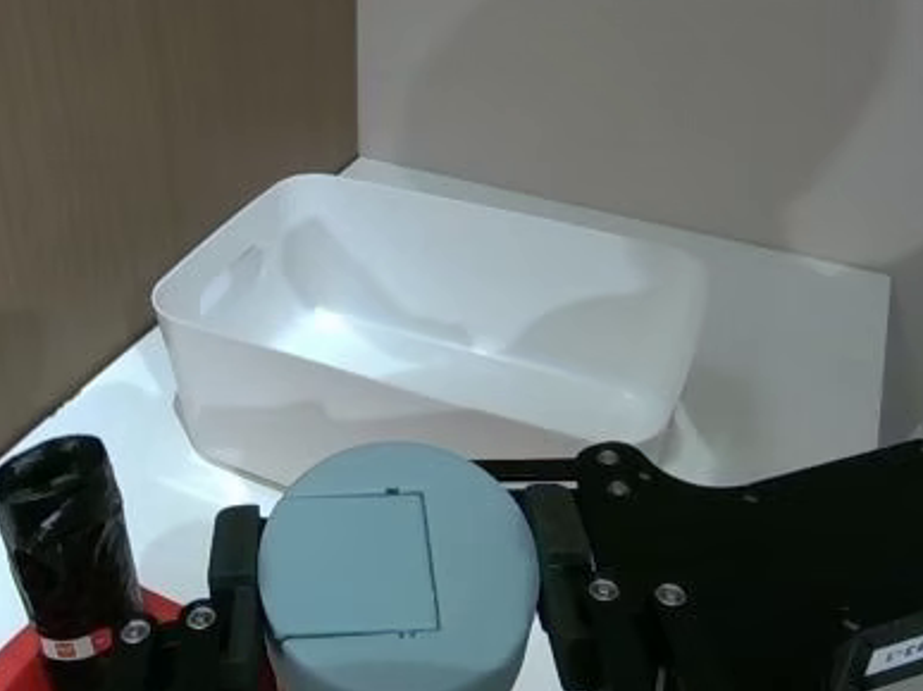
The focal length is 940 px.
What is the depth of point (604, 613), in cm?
15.9
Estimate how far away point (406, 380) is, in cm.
66.4
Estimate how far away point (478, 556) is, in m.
0.171
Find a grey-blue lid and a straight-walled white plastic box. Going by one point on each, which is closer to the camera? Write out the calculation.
Grey-blue lid: at (397, 565), depth: about 17.1 cm
Straight-walled white plastic box: at (356, 310), depth: about 71.2 cm
Comparison: 17.1 < 71.2
Closer to the camera: grey-blue lid
